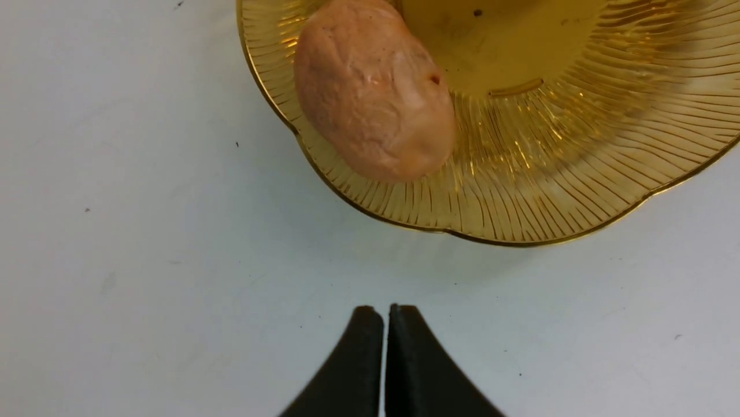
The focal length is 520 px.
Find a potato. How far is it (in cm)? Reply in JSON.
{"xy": [371, 86], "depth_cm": 22.1}
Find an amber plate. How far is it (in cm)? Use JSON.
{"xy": [594, 81], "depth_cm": 26.3}
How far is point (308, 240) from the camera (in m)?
0.313
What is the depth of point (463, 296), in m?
0.302
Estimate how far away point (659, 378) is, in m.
0.291
